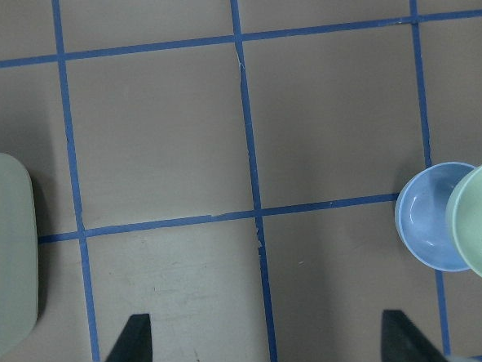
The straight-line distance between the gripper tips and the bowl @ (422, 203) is 435mm.
